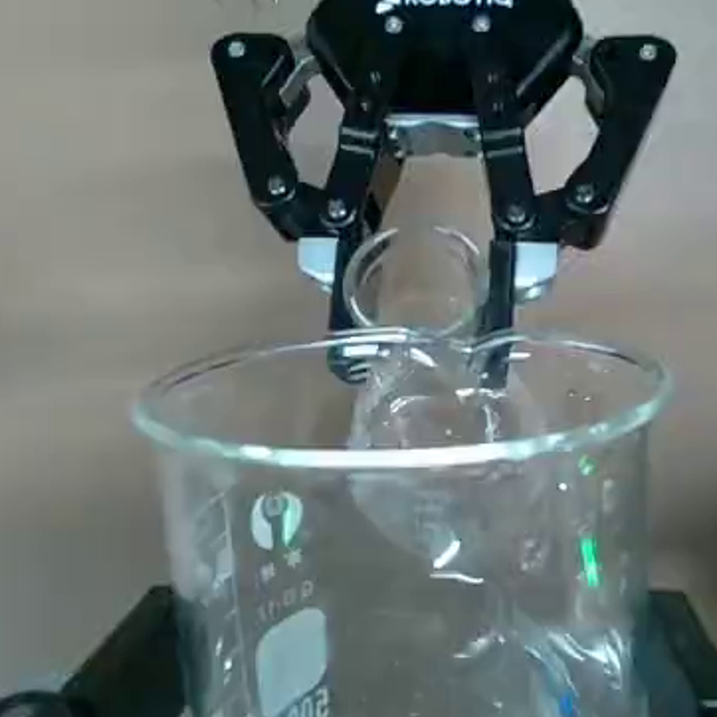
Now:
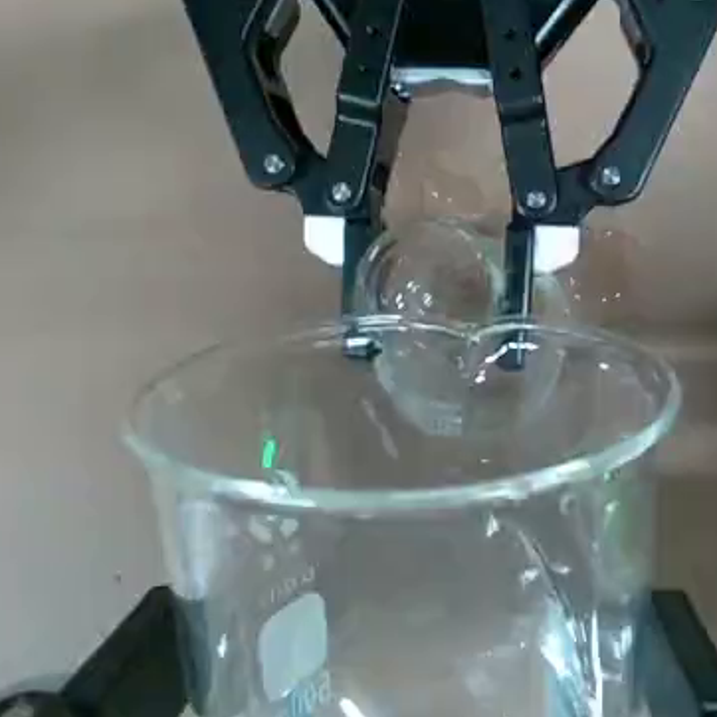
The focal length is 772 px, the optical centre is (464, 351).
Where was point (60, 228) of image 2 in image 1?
[50, 376]
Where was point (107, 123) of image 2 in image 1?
[115, 283]
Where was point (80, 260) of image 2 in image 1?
[65, 407]
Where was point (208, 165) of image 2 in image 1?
[209, 323]
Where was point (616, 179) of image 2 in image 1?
moved
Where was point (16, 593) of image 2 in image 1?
out of view
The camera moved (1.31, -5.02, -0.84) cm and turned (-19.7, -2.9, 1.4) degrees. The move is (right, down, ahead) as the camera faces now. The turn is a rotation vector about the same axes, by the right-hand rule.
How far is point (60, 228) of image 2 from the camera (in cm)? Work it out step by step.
In image 1: (50, 376)
Lens distortion: small
Corrected for the turn = (50, 376) rotated by (19.7, 2.9, -1.4) degrees = (79, 116)
Shift in y = 116 - 228 = -112 px
Pixels from centre = 116 - 351 = -235 px
Depth = (focal length · move down - pixels from centre · move ahead) / shift = (772 · (-5.02) - (-235) · (-0.84)) / (-112) = (-3875.44 - 197.4) / (-112) = -4072.84 / (-112) = 36.4 cm
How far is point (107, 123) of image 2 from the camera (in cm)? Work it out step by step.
In image 1: (115, 283)
Lens distortion: small
Corrected for the turn = (115, 283) rotated by (19.7, 2.9, -1.4) degrees = (126, 10)
Shift in y = 10 - 123 = -113 px
Pixels from centre = 10 - 351 = -341 px
Depth = (focal length · move down - pixels from centre · move ahead) / shift = (772 · (-5.02) - (-341) · (-0.84)) / (-113) = (-3875.44 - 286.44) / (-113) = -4161.88 / (-113) = 36.8 cm
